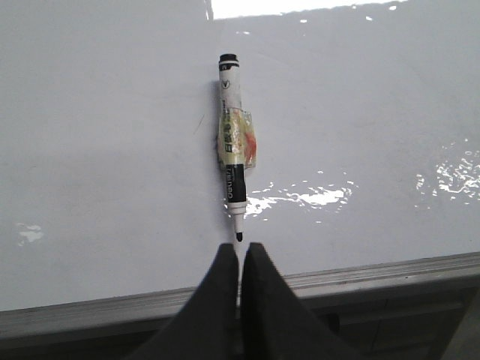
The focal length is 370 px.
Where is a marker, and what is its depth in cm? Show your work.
Position in the image: (230, 134)
Opposite edges: (231, 54), (233, 219)
Span in the image = √((233 − 231)² + (219 − 54)²) = 165 px
Actual span ≈ 12.0 cm
Depth = focal length × actual span ÷ span in the image = 370 × 12.0 ÷ 165 = 26.9 cm
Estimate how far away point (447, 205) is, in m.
0.306
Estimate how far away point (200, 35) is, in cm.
29.3
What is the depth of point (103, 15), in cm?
28.6
